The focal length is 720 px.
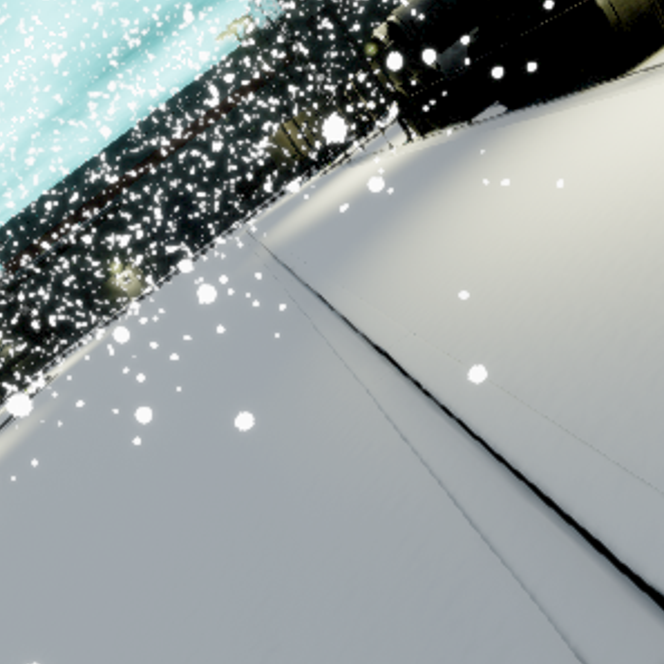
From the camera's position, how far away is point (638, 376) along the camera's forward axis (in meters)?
4.17

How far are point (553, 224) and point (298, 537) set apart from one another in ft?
14.2

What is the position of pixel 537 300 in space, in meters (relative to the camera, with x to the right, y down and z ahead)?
(1.76, -0.24, 6.16)

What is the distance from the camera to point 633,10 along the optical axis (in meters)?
12.5

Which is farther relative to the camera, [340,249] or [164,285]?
[164,285]

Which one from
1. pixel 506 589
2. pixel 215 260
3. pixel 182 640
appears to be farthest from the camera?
pixel 215 260

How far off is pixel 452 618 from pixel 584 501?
98 cm

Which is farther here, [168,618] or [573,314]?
[168,618]

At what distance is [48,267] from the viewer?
62.6 metres

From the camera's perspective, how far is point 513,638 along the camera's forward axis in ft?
11.1

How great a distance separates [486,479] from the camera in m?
4.56

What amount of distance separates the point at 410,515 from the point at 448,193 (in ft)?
29.8

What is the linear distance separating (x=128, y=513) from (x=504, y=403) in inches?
247

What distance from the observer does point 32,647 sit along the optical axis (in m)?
7.30

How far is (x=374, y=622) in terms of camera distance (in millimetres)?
4133

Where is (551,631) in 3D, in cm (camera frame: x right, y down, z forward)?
(104, 143, 325)

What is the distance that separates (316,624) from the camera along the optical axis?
14.7 feet

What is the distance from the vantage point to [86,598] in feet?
24.9

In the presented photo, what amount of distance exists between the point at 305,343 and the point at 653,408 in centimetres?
787

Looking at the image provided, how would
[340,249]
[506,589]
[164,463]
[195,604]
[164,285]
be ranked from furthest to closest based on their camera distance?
[164,285] → [340,249] → [164,463] → [195,604] → [506,589]

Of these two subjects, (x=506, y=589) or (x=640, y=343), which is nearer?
(x=506, y=589)

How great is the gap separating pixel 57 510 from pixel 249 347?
14.9ft

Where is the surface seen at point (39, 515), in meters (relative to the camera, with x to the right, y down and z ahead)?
(-5.33, 3.39, 12.81)
